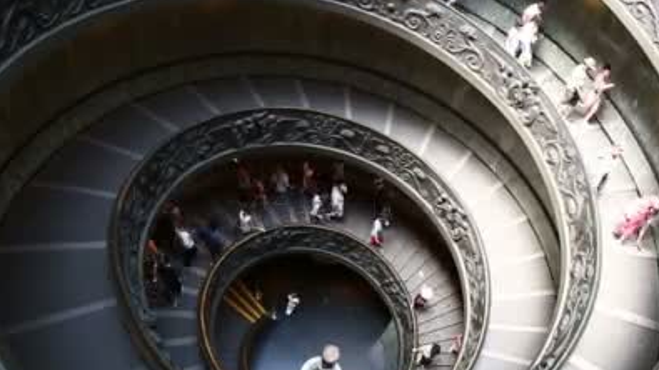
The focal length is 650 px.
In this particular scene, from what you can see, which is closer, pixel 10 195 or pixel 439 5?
pixel 10 195

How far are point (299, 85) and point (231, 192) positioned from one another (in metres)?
2.83

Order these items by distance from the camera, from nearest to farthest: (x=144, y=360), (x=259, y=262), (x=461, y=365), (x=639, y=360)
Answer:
(x=144, y=360) < (x=639, y=360) < (x=461, y=365) < (x=259, y=262)

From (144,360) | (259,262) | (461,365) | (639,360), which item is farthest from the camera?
(259,262)

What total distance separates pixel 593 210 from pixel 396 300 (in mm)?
5708

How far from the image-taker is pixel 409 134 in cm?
1458

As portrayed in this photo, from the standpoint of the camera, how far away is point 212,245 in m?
13.3

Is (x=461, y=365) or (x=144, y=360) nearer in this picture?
(x=144, y=360)

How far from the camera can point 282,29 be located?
43.8ft

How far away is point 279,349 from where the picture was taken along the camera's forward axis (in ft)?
51.1

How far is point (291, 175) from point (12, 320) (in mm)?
7932

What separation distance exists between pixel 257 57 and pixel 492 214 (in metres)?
5.93

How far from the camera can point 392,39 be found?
13.5 metres

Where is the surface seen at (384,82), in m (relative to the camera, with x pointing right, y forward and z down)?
(1.20, 14.53, -2.26)

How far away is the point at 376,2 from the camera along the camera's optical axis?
1273 cm

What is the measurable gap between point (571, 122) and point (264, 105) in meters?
6.01

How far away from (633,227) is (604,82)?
10.2 feet

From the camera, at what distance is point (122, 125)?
11.8m

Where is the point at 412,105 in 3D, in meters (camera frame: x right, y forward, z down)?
(1.84, 14.68, -1.76)

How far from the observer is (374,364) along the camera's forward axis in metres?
15.5

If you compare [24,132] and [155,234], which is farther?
[155,234]

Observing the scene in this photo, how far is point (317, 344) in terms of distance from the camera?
15777mm

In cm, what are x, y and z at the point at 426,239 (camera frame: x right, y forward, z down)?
(228, 1563, 129)
